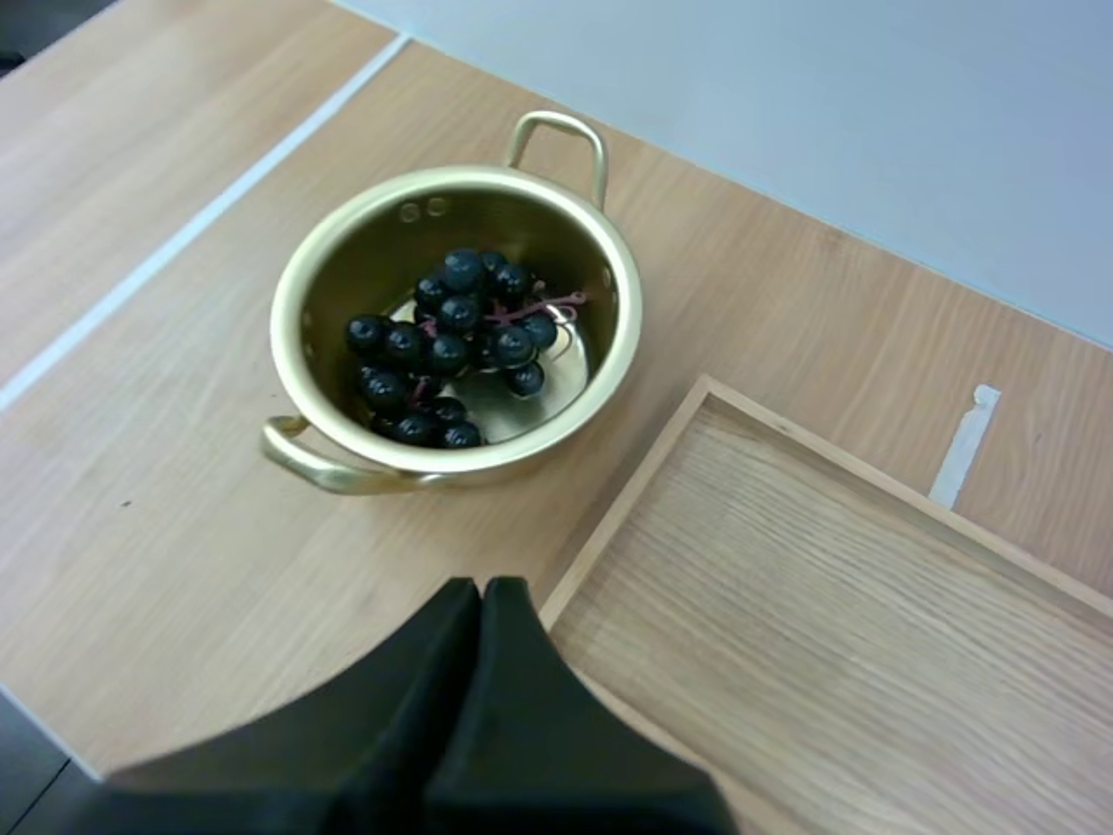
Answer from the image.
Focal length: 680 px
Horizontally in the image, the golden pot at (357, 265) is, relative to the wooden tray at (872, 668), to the left.
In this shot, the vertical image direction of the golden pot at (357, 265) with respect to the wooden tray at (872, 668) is up.
